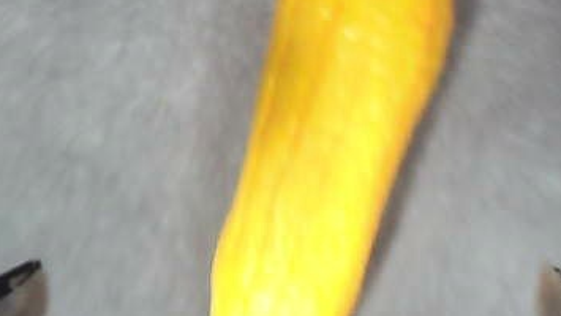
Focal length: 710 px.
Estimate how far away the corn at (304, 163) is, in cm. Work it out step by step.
Actual span: about 3.9 cm
Endpoints: (245, 149), (395, 185)
Span in the image = sqrt((395 - 245)^2 + (185 - 149)^2) = 154 px
Depth = focal length * actual span / span in the image = 710 * 3.9 / 154 = 18.0 cm
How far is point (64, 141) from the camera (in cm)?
21.8
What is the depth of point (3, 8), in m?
0.215
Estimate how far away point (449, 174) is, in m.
0.200
